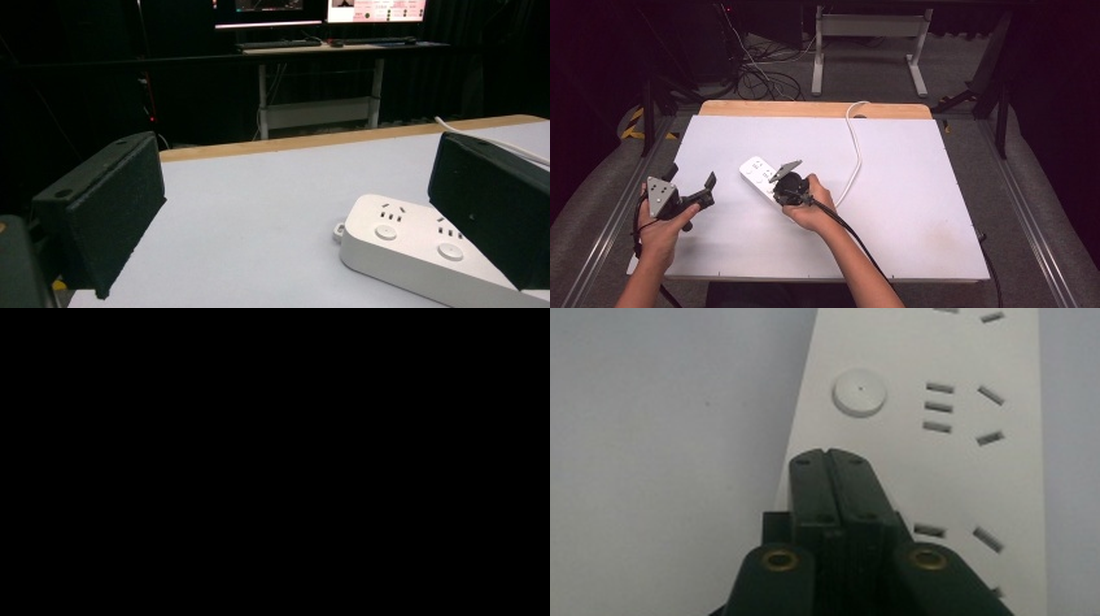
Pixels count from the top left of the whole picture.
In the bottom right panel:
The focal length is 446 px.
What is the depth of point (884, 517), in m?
0.077
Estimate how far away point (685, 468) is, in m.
0.151
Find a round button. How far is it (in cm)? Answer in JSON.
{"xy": [859, 394], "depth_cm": 12.6}
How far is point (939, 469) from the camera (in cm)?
11.8
